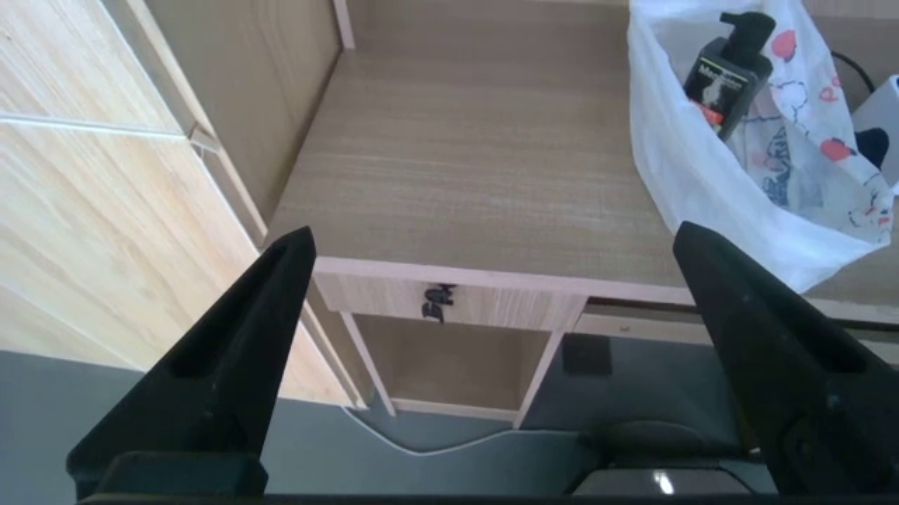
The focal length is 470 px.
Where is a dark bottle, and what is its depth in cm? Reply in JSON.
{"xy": [728, 76], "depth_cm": 44.8}
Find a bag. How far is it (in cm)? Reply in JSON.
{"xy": [781, 188], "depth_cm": 48.0}
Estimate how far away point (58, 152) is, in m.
0.41
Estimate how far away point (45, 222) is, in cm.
51.3
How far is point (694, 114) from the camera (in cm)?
38.6
